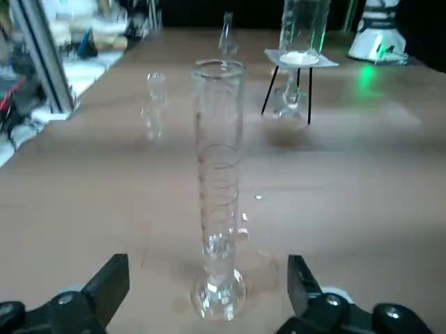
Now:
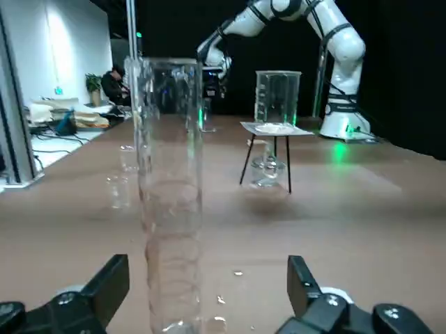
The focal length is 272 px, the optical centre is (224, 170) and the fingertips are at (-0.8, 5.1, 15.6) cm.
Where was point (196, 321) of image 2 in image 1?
[232, 235]
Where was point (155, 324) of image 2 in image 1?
[205, 237]
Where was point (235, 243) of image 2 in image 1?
[256, 172]
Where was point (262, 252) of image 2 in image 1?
[279, 180]
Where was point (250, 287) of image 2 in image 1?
[268, 209]
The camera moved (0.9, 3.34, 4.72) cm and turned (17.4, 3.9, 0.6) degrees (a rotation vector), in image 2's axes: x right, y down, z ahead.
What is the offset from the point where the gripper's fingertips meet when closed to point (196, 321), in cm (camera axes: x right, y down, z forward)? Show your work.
In image 1: (232, 235)
Lens distortion: small
With the camera's turn undone = (232, 235) rotated by (-17.4, -3.9, -0.6) degrees = (214, 332)
Parallax in x = 214 - 196 = 18 px
Pixels from centre = 214 - 224 = -10 px
Depth = (focal length · move right - pixels from centre · move ahead) / parallax = (272 · 0.9 - (-10) · 4.72) / 18 = (244.8 - (-47.2)) / 18 = 292 / 18 = 16.2 cm
Right of the camera = (x - centre x) · depth / focal length = (196 - 224) · 16.2 / 272 = -1.7 cm
Down from the camera = (y - centre y) · depth / focal length = (321 - 170) · 16.2 / 272 = 9.0 cm
From the fingertips = (right, down, depth) - fingertips = (-1.7, 9.0, 16.2) - (-0.8, 5.1, 15.6) = (-0.9, 3.9, 0.6) cm
Between the fingers? no
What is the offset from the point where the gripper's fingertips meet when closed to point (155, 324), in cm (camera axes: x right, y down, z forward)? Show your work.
In image 1: (205, 237)
Lens distortion: small, but the point shifts too little to triangulate reliably
Depth ≈ 15.1 cm
Right of the camera ≈ -3.9 cm
Down from the camera ≈ 8.7 cm
From the fingertips = (right, down, depth) - fingertips = (-3.9, 8.7, 15.1) - (-0.8, 5.1, 15.6) = (-3.1, 3.6, -0.5) cm
Between the fingers? no
